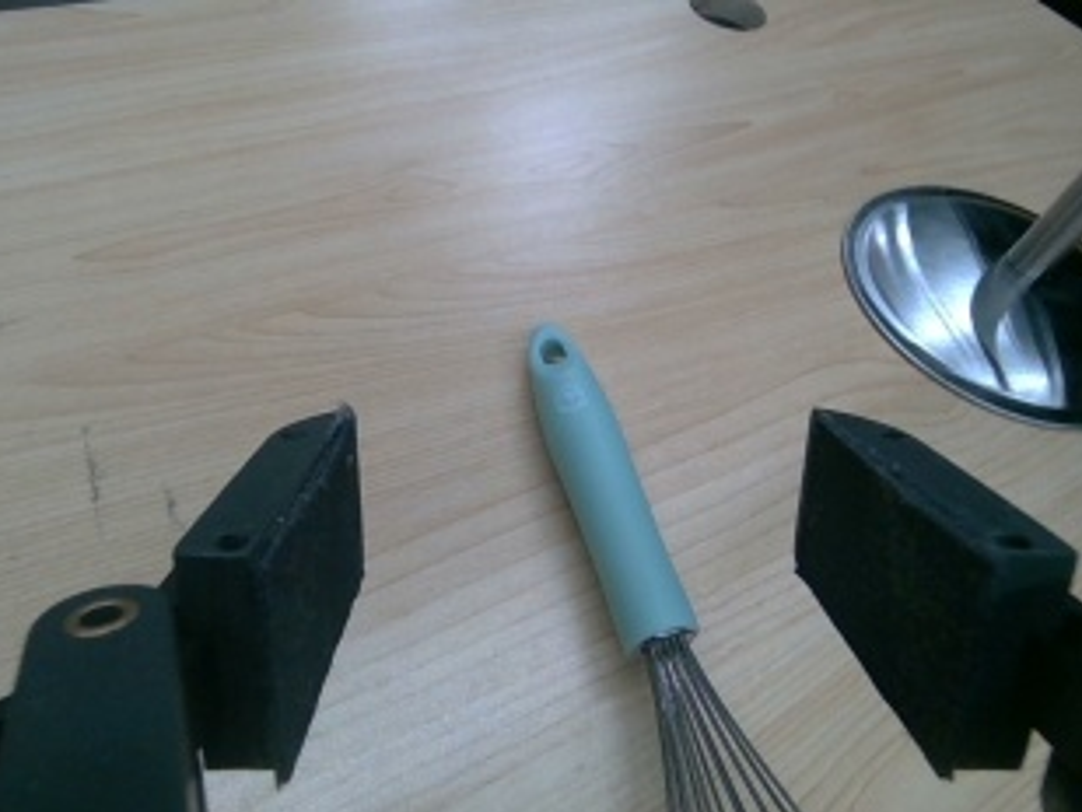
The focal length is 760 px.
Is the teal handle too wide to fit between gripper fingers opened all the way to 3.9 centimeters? Nope
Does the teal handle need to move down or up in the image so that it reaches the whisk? down
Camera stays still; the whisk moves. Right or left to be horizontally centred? left
